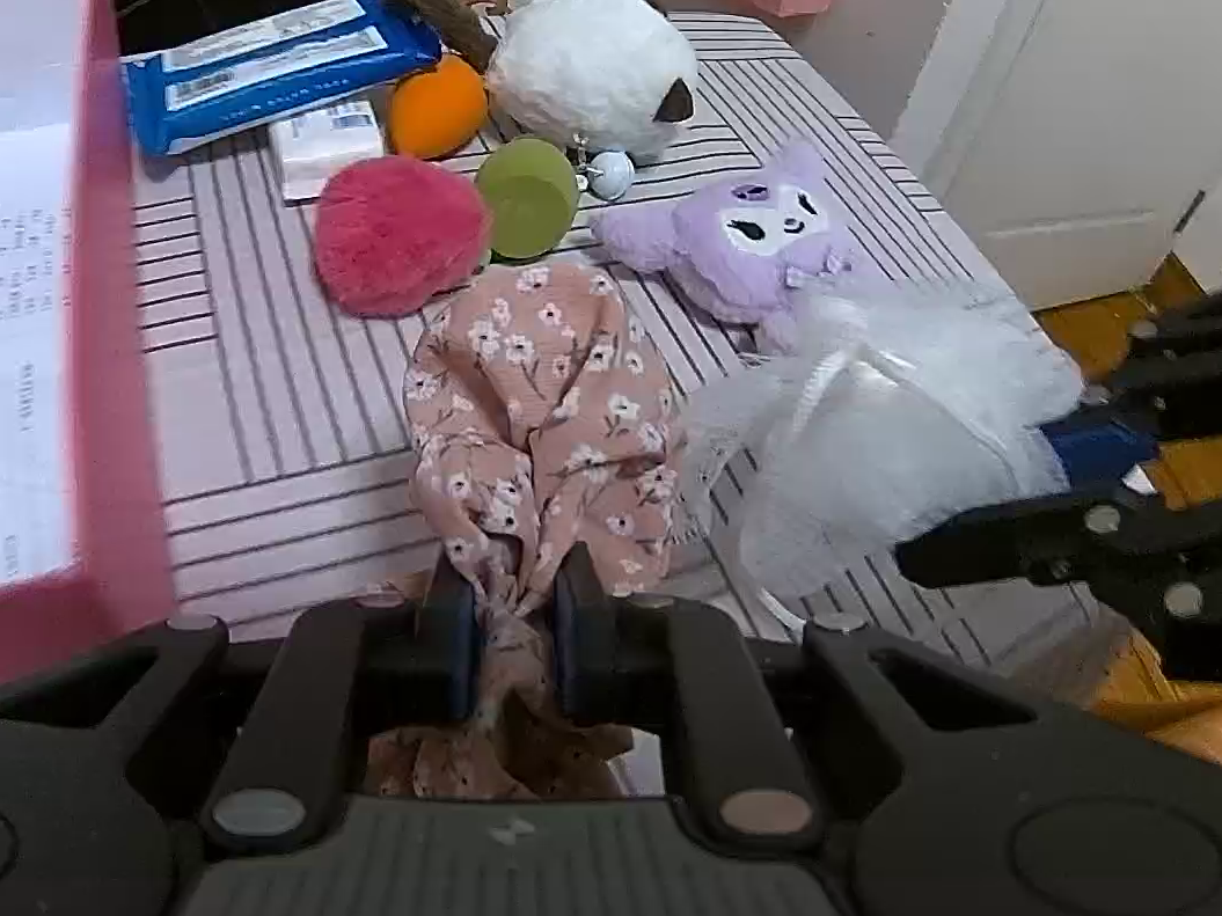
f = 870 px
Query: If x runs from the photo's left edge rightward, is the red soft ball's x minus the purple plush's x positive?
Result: no
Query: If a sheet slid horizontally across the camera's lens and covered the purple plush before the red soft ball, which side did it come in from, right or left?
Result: right
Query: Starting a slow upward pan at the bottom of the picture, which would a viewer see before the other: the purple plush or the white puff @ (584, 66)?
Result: the purple plush
